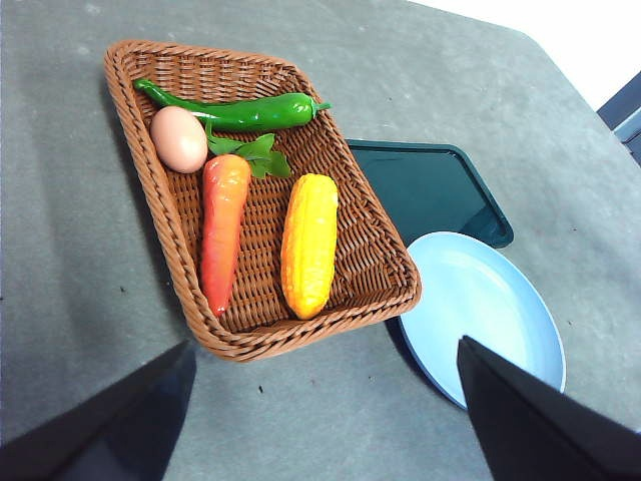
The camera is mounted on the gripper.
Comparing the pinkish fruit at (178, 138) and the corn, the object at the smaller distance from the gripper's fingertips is the corn.
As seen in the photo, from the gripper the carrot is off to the left.
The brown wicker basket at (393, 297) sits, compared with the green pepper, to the right in the photo.
